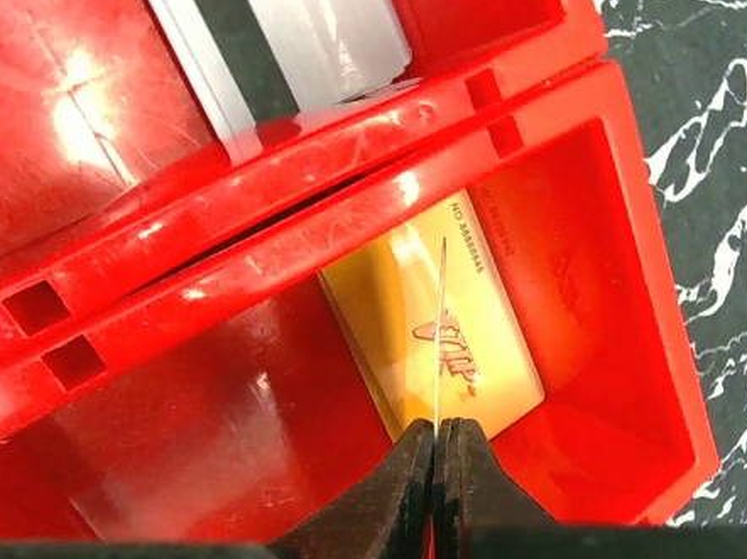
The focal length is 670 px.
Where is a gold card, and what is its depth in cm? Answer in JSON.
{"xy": [384, 287], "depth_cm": 20.5}
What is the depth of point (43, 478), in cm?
17.1
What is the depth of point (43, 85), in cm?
15.6
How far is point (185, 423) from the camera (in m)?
0.188
